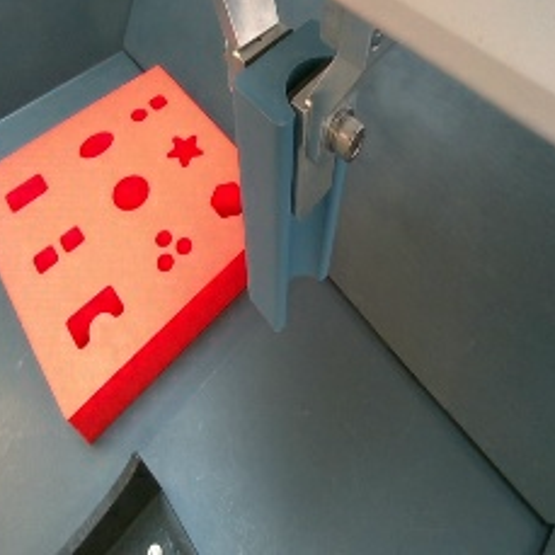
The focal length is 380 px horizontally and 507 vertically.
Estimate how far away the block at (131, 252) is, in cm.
34.8
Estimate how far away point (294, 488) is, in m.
0.30
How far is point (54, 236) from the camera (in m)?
0.34
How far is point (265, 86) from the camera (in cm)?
12.5
